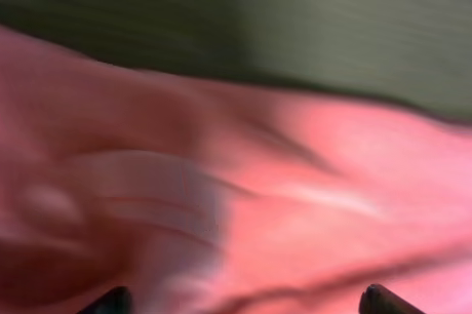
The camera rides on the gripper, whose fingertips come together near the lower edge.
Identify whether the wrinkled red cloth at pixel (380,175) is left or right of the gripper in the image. right
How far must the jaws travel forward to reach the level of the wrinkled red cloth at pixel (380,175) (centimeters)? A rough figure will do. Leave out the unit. 10
